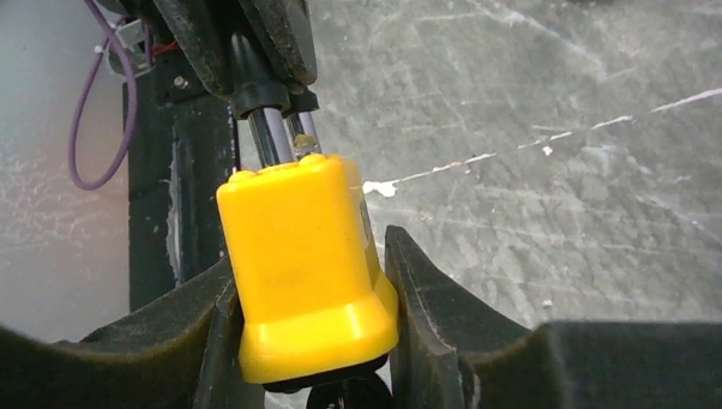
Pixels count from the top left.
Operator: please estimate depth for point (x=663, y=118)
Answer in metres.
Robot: ~0.370 m
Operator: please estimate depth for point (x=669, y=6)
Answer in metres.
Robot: ~0.387 m
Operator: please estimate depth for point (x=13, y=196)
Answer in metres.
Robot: ~0.561 m
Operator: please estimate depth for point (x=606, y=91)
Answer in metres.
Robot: ~0.387 m
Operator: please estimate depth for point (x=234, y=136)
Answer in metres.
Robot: ~0.488 m
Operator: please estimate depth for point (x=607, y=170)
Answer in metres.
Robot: ~0.374 m
